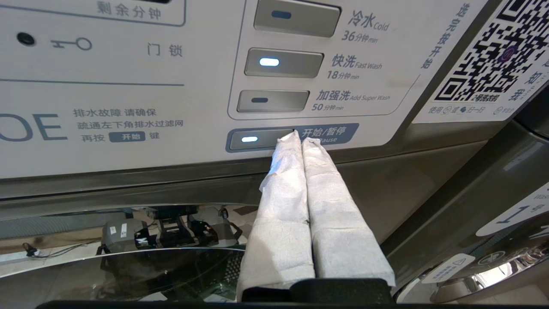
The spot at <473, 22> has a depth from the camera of 11.3 centimetres.
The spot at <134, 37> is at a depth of 7.3 centimetres.
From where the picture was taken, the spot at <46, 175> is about 9.5 centimetres away.
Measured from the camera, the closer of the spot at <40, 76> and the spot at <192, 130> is the spot at <40, 76>.
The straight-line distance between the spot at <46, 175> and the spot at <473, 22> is 17.2 centimetres.
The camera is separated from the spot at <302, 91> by 10.7 centimetres.
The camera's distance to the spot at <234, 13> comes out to 7.8 centimetres.
